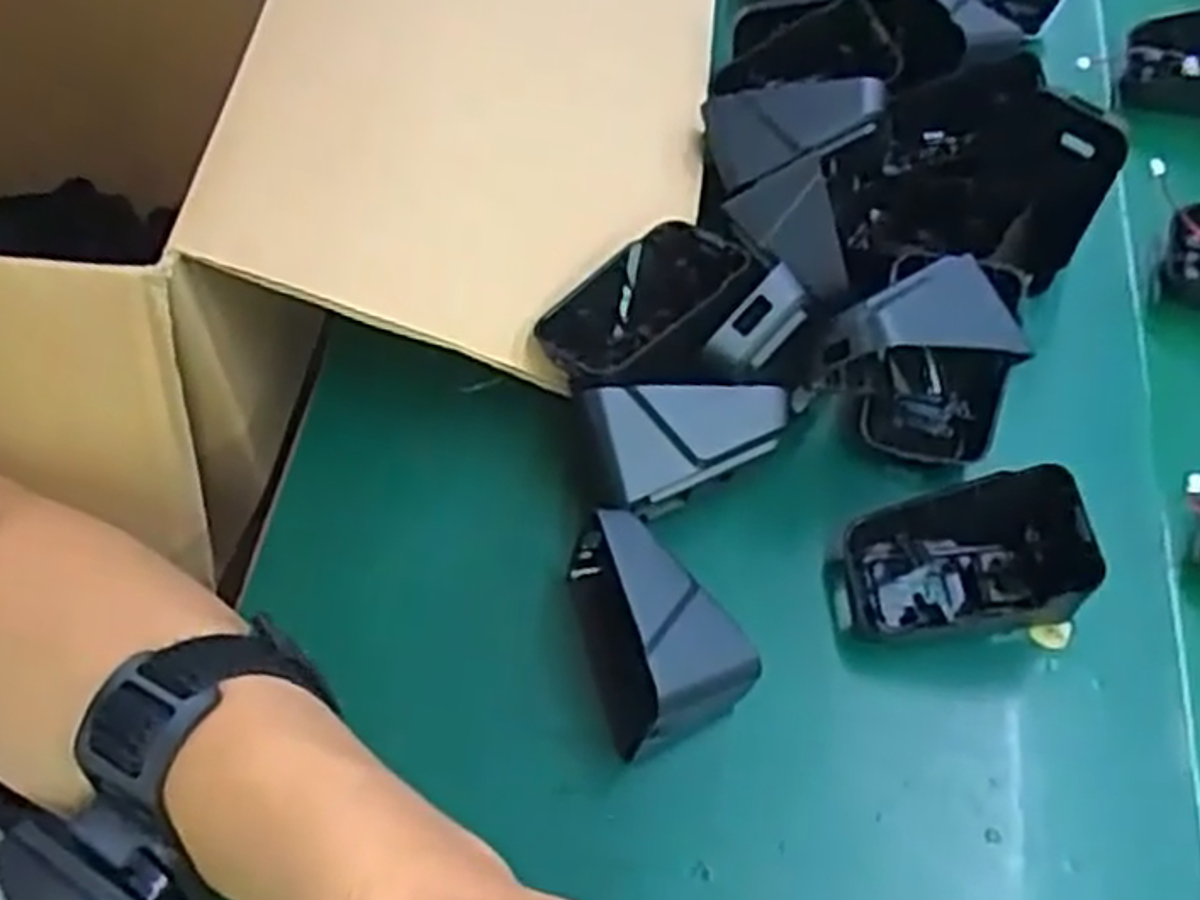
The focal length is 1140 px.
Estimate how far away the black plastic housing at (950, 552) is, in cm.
35.2
